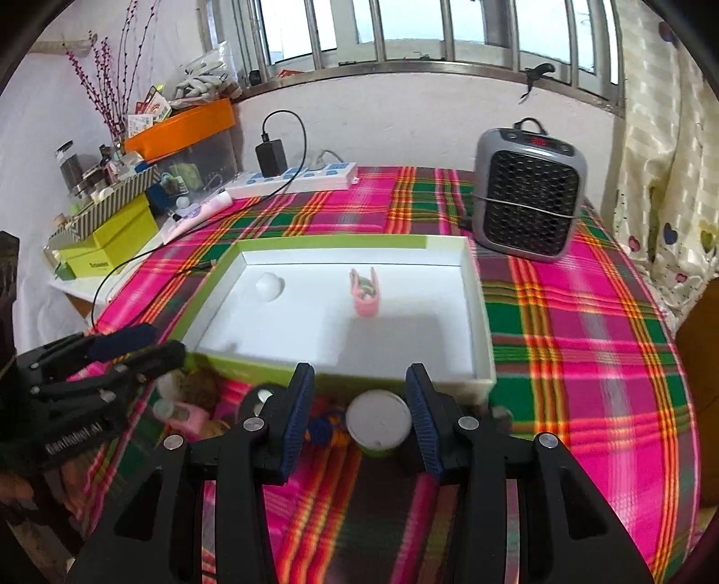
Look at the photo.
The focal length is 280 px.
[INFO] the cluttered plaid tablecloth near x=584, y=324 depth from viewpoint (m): 0.189
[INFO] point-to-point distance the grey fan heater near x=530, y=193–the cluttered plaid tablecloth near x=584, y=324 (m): 0.130
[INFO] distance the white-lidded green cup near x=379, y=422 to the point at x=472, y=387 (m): 0.056
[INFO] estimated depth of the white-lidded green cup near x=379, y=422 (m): 0.135
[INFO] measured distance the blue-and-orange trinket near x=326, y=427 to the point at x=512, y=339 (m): 0.154
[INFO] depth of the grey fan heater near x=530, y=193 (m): 0.204
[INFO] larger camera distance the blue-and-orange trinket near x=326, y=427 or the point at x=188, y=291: point at x=188, y=291
